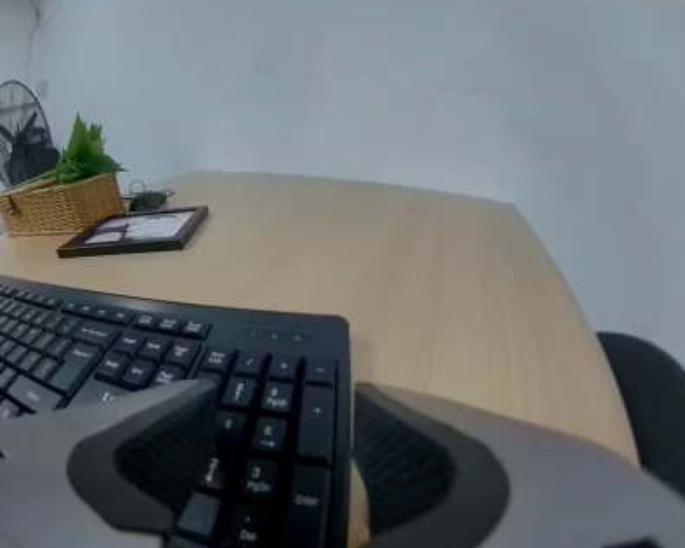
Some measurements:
From the camera's viewpoint, the farther of pixel (262,186) and pixel (47,370) is pixel (262,186).
Relative to the camera, pixel (330,306) sits at a depth of 222 millimetres.
Pixel (262,186) and pixel (330,306) are 447 millimetres apart.
A string stretched from pixel (240,134) to pixel (313,143) would measure 255 millimetres.
